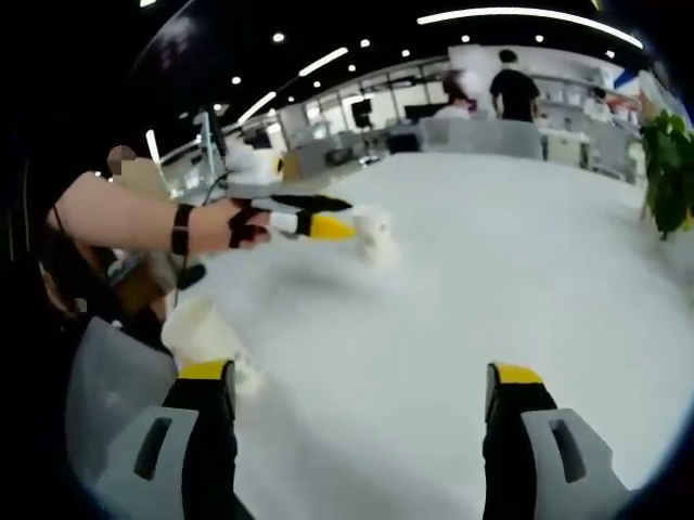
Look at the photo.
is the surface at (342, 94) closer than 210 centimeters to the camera no
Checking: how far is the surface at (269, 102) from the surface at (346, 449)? 6556 millimeters
